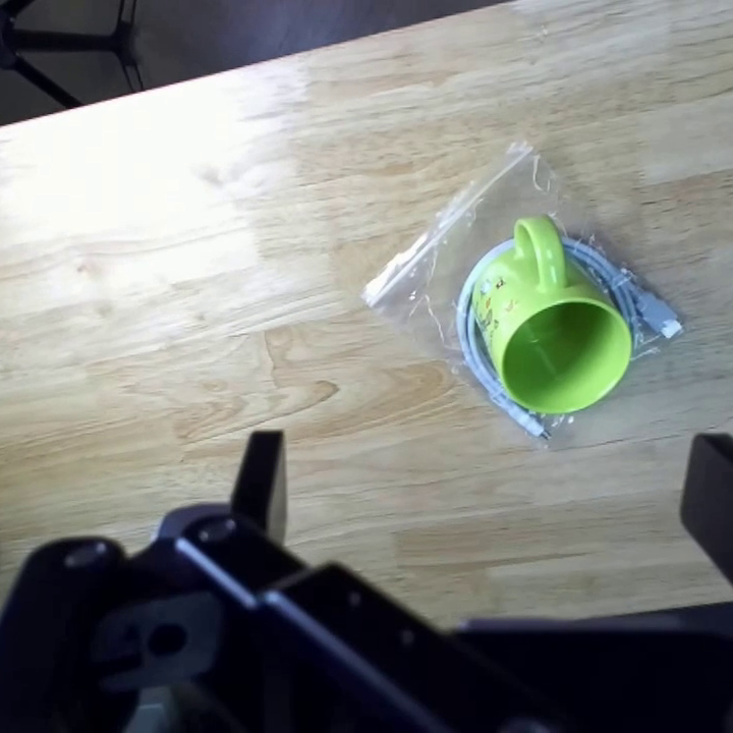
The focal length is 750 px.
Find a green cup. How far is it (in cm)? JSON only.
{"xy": [556, 334], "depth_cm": 55.7}
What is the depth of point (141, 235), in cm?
57.0
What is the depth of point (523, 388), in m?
0.51
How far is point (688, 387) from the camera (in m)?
0.58
